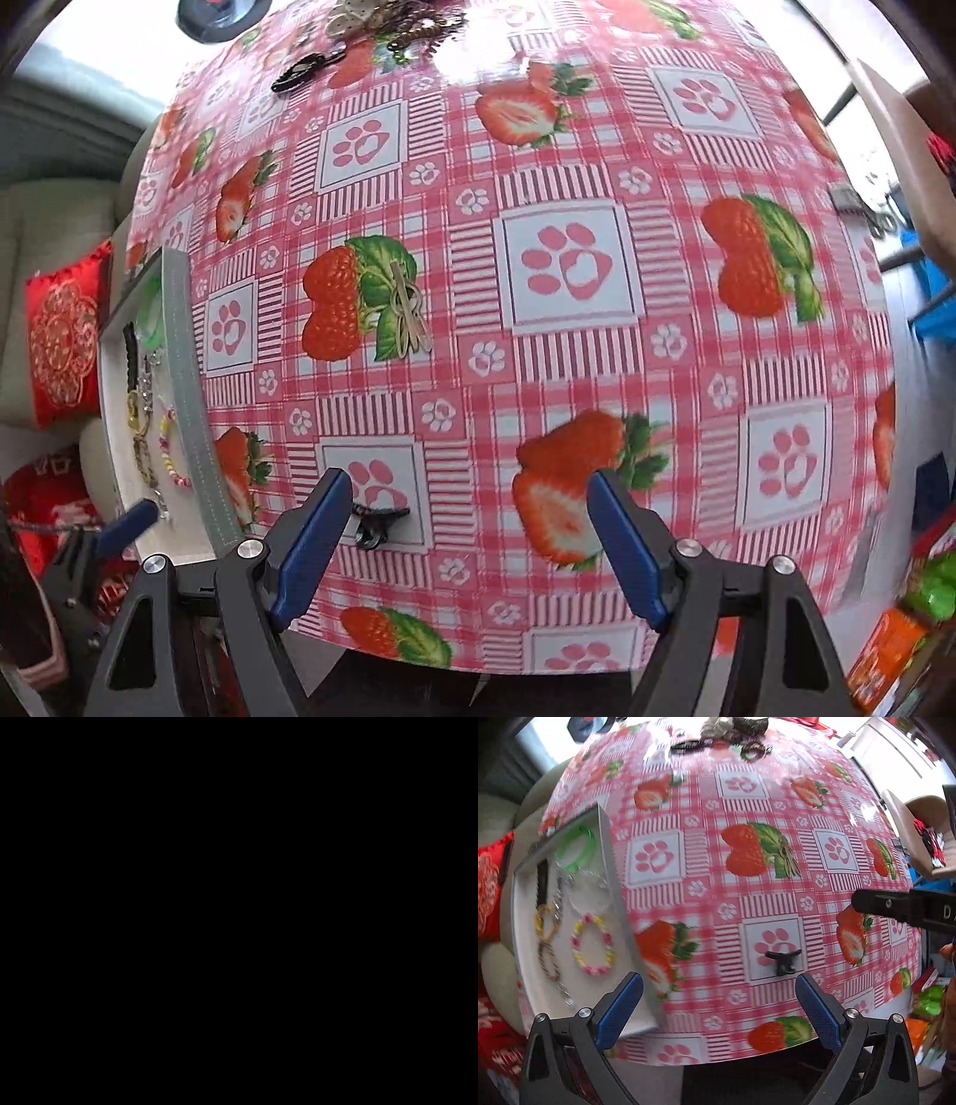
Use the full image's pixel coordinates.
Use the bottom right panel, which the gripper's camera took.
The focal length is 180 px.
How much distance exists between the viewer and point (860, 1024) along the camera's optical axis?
54mm

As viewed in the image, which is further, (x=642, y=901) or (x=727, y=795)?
(x=727, y=795)

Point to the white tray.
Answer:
(522, 926)

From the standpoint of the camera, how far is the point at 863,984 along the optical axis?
0.195 m

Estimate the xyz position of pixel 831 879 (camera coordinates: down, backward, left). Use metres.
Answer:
(-0.056, -0.212, -0.151)

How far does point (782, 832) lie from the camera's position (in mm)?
217

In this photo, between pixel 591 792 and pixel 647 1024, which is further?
pixel 591 792

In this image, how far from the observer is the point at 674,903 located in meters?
0.198

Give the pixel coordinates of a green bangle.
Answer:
(578, 848)

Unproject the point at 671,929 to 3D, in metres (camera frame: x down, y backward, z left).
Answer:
(0.009, -0.195, 0.052)

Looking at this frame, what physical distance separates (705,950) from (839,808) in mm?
330

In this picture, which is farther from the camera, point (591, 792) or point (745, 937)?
point (591, 792)

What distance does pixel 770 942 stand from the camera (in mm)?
198

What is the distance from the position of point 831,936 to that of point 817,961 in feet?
0.124

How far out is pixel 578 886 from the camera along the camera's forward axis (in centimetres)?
18.9

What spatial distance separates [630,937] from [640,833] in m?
0.137

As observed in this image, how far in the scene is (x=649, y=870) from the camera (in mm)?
202

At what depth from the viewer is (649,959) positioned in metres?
0.190

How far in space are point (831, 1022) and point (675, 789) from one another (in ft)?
1.030
